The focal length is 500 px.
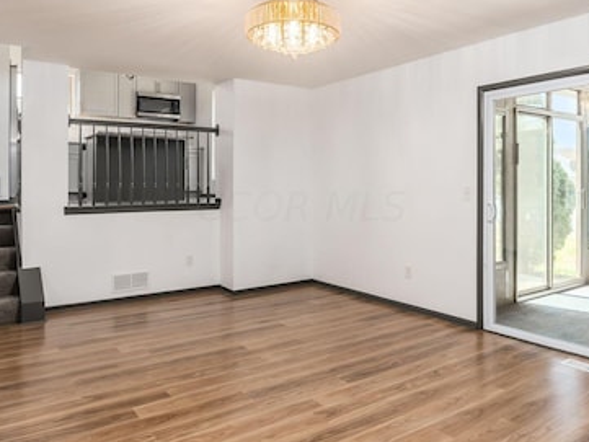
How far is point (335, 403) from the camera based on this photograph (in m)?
2.96

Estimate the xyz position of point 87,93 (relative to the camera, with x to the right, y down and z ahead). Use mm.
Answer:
(-3084, -1903, 7415)

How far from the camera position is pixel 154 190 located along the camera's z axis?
5823mm

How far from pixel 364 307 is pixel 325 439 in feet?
8.96

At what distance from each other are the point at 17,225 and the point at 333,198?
136 inches

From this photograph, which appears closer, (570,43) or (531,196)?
(570,43)

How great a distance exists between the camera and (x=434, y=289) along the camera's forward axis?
477 cm

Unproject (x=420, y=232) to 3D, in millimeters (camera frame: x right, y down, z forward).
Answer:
(1238, 108, 4902)

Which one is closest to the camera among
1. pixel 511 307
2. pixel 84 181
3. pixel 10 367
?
pixel 10 367

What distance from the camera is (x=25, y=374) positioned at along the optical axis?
3408 mm

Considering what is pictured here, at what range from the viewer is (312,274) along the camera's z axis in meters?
6.47

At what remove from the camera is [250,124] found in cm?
587

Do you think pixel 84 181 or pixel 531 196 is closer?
pixel 531 196

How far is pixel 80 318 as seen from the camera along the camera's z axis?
476 cm

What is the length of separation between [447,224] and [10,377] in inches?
144

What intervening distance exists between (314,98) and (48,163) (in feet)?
10.3

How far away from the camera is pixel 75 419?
2.76 metres

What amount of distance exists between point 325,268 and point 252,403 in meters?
3.37

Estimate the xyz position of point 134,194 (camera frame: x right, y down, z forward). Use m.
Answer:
(-1.83, -0.30, 5.73)

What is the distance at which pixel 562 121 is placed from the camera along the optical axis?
4.46 m

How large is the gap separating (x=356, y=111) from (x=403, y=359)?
2970 millimetres

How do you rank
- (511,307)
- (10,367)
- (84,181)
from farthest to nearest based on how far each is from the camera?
(84,181) → (511,307) → (10,367)

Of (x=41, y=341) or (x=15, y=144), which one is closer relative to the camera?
(x=41, y=341)
